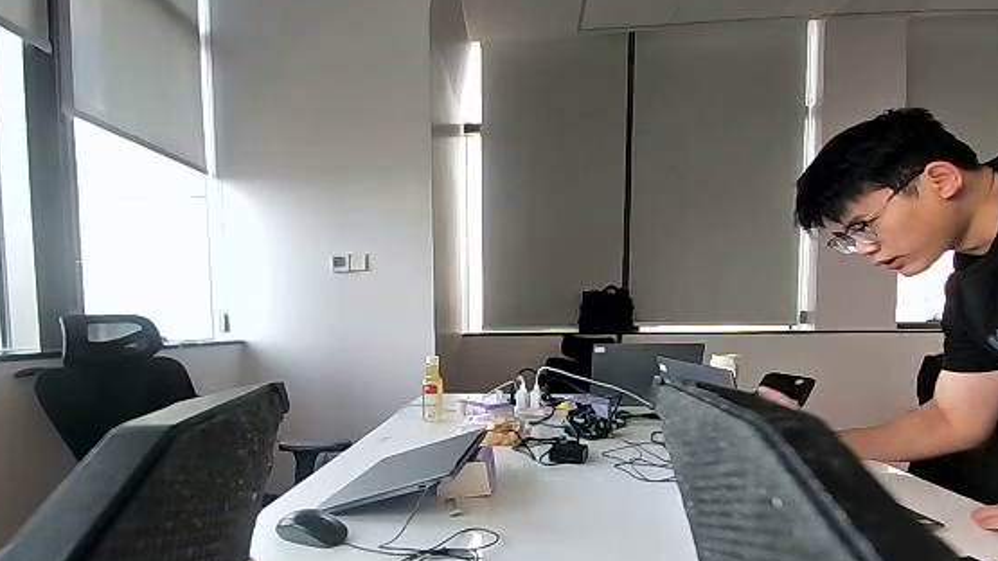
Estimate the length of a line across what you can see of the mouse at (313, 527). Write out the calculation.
Physical span ~ 9.8 cm
Opposite edges: (278, 522), (347, 533)
Span in pixels = sqrt((347 - 278)**2 + (533 - 522)**2) = 70 px
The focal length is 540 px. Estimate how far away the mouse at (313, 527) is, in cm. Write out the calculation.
Distance = focal length * physical span / span in pixels = 540 * 9.8 / 70 = 75.6 cm
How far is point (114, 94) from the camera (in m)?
1.894
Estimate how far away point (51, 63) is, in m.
1.636
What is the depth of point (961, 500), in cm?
87.1
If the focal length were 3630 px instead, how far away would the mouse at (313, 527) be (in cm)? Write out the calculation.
Distance = focal length * physical span / span in pixels = 3630 * 9.8 / 70 = 508.2 cm
